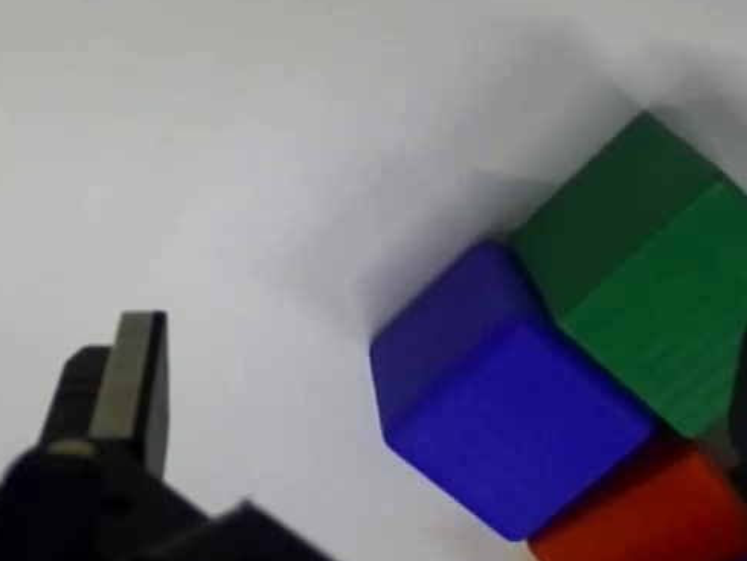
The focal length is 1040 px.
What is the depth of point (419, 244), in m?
0.290
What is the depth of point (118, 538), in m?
0.103
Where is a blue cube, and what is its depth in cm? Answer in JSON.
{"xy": [512, 423], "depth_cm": 25.2}
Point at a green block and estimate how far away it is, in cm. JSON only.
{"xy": [662, 262], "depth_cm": 23.5}
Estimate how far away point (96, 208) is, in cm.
28.8
